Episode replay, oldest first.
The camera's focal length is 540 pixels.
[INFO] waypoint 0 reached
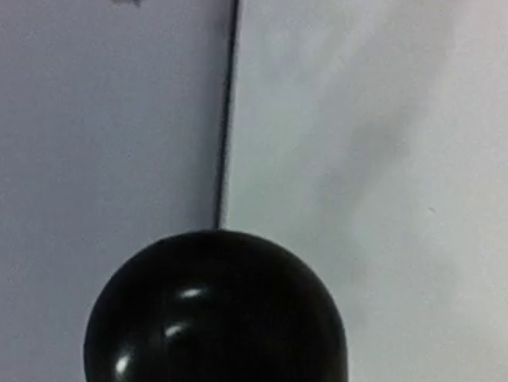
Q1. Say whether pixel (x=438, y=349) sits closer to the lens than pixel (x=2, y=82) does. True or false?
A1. true

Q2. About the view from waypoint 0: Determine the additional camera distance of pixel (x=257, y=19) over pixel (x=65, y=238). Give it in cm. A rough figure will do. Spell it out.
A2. twelve centimetres

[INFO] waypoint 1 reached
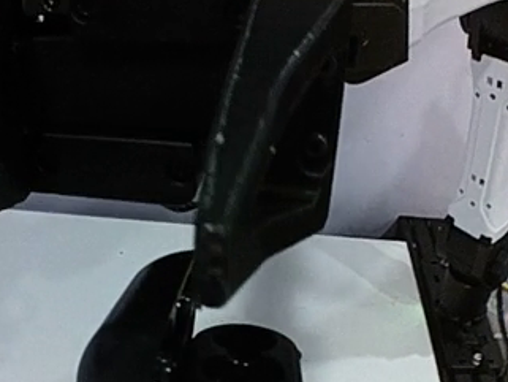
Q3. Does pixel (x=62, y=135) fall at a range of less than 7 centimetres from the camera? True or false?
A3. false

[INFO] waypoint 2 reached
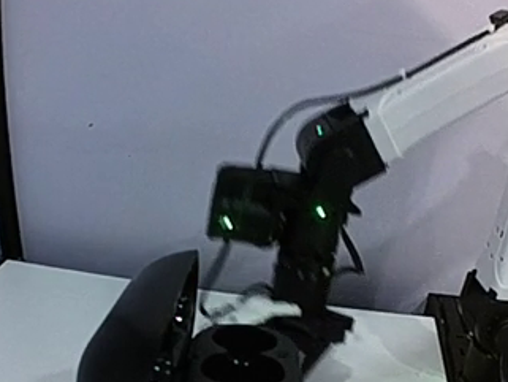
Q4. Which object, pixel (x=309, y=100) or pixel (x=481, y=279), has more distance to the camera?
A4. pixel (x=309, y=100)

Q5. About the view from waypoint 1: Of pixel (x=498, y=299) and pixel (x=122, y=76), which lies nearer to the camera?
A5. pixel (x=122, y=76)

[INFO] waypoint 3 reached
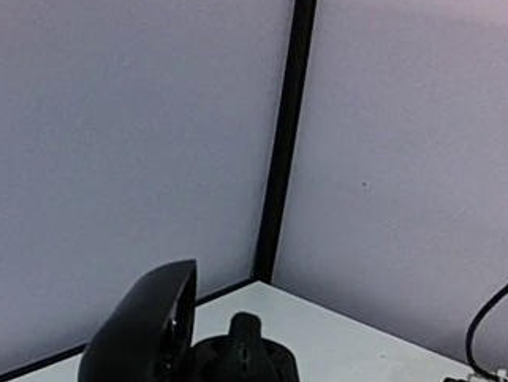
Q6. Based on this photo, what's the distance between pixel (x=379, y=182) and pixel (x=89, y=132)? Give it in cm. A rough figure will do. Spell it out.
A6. fifty-two centimetres

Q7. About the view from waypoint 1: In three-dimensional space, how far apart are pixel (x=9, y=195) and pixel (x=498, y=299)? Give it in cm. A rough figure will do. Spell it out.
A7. sixty-three centimetres

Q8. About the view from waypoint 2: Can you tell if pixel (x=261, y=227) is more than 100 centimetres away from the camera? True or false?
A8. false

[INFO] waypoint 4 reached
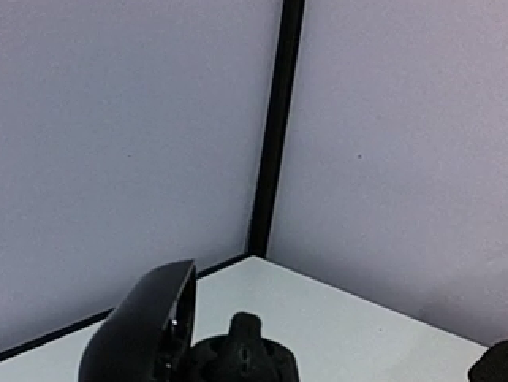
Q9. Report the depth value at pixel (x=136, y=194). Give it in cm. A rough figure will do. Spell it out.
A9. seventy-nine centimetres

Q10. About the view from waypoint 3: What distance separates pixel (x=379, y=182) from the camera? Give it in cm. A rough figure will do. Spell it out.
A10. ninety-five centimetres

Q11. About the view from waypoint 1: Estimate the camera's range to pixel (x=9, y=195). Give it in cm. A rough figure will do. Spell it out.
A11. fifteen centimetres

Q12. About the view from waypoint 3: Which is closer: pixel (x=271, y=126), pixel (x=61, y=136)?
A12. pixel (x=61, y=136)

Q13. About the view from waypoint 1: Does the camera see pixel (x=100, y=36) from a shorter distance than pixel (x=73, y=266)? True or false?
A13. true

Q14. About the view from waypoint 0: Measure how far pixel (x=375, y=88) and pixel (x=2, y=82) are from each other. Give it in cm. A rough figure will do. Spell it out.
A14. thirty-five centimetres

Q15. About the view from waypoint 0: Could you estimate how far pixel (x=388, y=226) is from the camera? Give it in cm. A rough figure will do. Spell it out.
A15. forty-one centimetres

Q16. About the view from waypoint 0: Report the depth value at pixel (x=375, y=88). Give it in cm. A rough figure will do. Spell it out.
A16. forty-five centimetres

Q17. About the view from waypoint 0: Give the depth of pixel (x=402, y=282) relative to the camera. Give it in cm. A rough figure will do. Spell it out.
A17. thirty-nine centimetres

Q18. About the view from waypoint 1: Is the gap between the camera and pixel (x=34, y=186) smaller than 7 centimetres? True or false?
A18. false

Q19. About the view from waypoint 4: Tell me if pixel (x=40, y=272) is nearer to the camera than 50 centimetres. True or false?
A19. false

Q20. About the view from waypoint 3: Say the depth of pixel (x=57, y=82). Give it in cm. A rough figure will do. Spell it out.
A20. sixty-one centimetres

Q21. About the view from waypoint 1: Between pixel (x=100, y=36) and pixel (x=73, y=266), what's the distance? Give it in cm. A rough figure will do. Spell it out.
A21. sixty-one centimetres

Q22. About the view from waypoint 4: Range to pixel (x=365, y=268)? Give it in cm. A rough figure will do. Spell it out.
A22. ninety-nine centimetres

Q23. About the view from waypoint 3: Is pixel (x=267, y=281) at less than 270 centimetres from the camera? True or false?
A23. true

